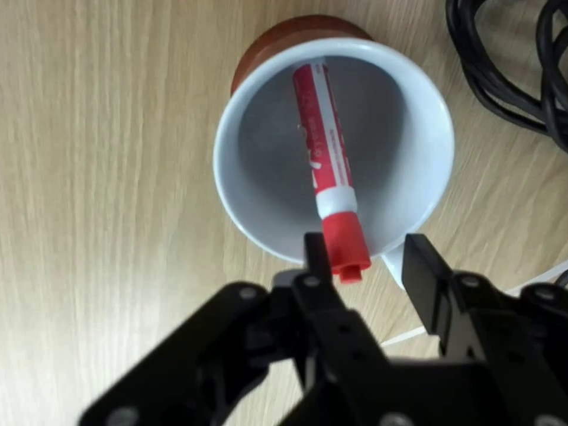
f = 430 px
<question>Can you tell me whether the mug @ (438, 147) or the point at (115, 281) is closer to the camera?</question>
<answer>mug @ (438, 147)</answer>
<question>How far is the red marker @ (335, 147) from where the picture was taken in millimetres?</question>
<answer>189</answer>
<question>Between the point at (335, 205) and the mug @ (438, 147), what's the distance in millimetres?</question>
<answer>46</answer>
